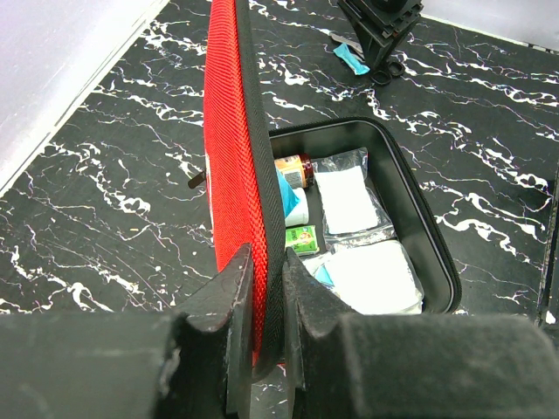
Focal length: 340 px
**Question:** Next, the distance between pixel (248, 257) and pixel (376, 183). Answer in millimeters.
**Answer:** About 363 mm

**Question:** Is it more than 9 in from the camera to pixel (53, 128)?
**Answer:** Yes

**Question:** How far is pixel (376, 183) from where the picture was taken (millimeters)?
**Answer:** About 452 mm

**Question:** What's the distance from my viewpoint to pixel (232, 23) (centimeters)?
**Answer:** About 17.2 cm

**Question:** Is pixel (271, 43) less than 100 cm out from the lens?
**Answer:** Yes

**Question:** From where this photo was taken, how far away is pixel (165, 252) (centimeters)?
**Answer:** About 43.9 cm

